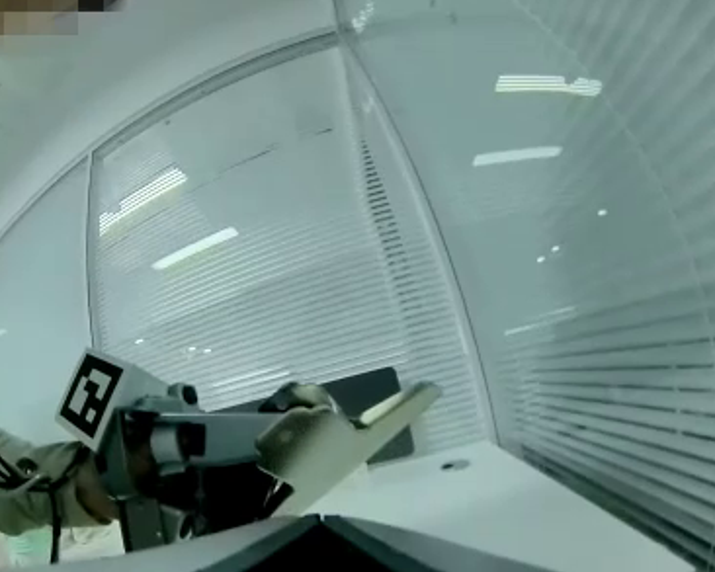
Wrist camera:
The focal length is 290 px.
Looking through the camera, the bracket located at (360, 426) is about 174mm away.
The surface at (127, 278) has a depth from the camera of 890mm.
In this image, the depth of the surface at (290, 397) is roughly 184mm.
